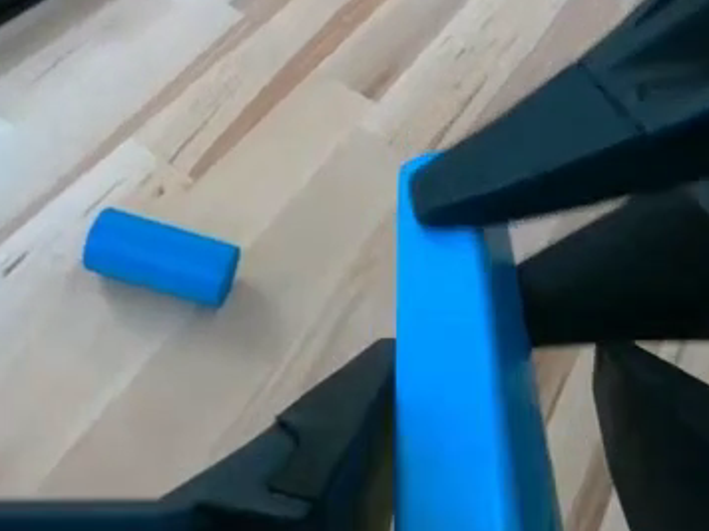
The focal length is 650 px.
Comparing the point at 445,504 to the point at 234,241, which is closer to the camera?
the point at 445,504

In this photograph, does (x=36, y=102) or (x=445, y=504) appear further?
(x=36, y=102)

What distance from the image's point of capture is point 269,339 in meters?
0.323

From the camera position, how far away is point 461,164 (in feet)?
0.329

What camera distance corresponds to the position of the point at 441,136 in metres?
0.401

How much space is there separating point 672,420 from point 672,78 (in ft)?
0.179

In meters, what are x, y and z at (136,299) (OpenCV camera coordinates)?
(-0.101, 0.016, 0.321)

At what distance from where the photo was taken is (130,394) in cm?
30.1

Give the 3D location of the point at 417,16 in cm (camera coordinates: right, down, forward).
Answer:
(4.5, -17.4, 44.7)

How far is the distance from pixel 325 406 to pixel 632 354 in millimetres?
47

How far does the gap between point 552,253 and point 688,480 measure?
0.193 feet

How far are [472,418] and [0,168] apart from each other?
0.330 metres

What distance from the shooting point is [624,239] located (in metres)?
0.119

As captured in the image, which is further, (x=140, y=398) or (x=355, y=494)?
(x=140, y=398)

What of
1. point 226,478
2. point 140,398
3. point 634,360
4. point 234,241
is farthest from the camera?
point 234,241

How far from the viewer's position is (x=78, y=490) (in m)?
0.280

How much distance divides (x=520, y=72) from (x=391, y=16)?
0.320ft

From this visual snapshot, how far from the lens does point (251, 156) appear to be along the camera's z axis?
0.370 metres

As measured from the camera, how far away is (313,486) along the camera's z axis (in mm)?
62

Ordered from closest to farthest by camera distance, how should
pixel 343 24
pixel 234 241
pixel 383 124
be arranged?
pixel 234 241
pixel 383 124
pixel 343 24

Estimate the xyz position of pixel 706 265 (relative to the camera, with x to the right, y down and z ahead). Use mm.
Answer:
(64, 0, 110)

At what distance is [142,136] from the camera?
1.193 feet

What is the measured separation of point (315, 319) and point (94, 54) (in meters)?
0.198
